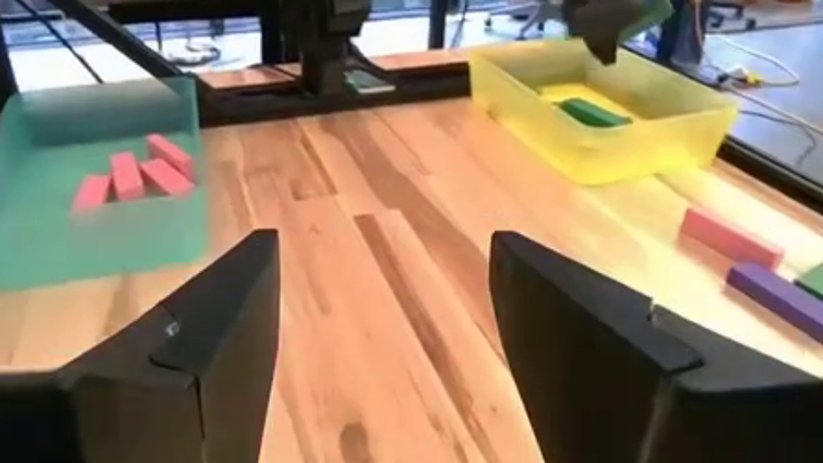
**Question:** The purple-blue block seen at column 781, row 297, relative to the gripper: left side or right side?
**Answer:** right

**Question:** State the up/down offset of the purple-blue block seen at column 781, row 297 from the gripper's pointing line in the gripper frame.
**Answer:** 190mm down

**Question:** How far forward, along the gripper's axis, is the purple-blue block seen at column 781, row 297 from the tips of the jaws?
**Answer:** 263mm

